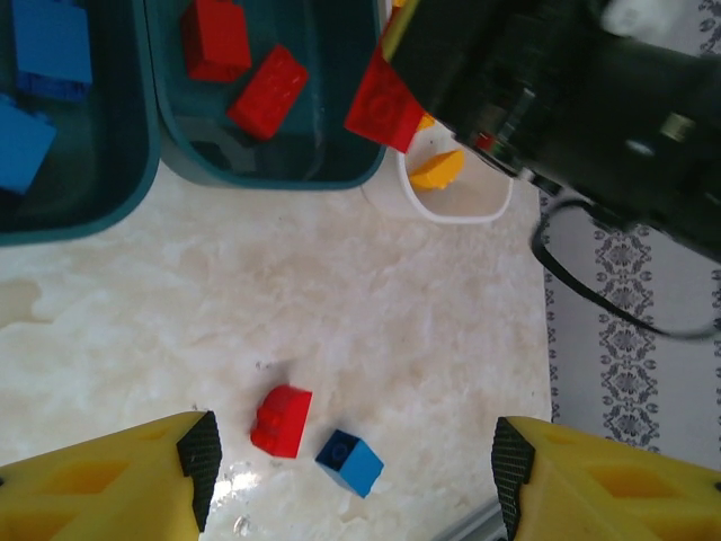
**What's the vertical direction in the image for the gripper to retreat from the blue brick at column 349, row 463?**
Up.

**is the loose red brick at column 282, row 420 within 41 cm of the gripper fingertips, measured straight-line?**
Yes.

